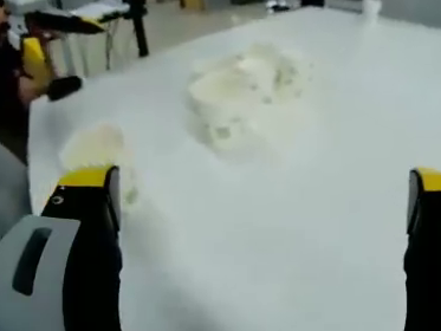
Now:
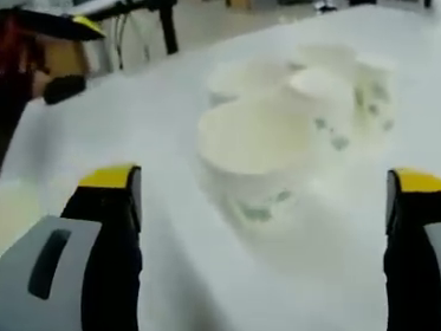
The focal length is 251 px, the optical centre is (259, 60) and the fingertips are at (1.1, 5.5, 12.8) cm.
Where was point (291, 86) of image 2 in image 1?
[249, 84]
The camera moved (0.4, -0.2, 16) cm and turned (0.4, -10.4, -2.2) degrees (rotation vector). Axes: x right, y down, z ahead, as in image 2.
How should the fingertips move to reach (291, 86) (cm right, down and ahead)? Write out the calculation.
In image 1: (249, 84)
Lens distortion: small
Corrected for the turn = (249, 84) rotated by (-0.4, 10.4, 2.2) degrees = (294, 86)
Parallax in x = 294 − 291 = 3 px, too small to triangulate
Depth ≈ 19.1 cm
Right of the camera = (x − centre x) × depth / focal length = (291 − 259) × 19.1 / 251 = 2.4 cm
Down from the camera = (y − centre y) × depth / focal length = (86 − 60) × 19.1 / 251 = 2.0 cm
Offset = (right, down, depth) − fingertips = (2.4, 2.0, 19.1) − (1.1, 5.5, 12.8) = (1.3, -3.5, 6.3) cm
Is that point where the fingertips would close? no
